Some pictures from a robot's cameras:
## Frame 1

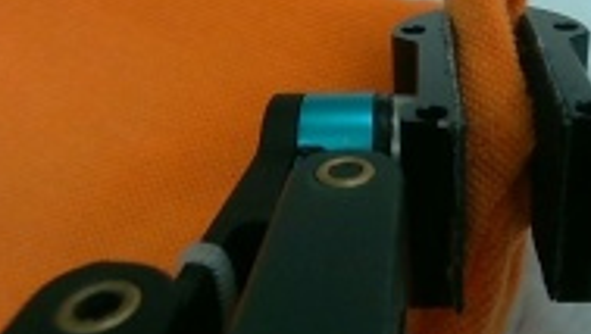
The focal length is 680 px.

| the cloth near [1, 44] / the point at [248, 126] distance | 2 in |
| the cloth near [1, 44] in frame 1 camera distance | 5 in |
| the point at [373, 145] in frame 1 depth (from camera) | 3 in |
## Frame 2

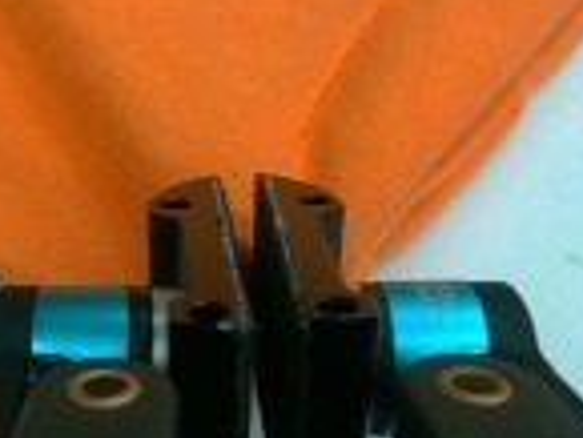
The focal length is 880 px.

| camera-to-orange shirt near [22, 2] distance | 6 in |
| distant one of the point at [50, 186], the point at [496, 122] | The point at [496, 122] |
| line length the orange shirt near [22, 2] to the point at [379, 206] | 3 in |
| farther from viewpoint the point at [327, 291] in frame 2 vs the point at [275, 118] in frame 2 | The point at [275, 118] in frame 2 |
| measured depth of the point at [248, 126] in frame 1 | 5 in |
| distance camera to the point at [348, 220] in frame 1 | 3 in |
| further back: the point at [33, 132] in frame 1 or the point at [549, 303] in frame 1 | The point at [33, 132] in frame 1 |
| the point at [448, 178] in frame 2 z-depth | 5 in |
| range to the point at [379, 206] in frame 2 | 5 in |
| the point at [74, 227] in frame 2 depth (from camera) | 5 in |
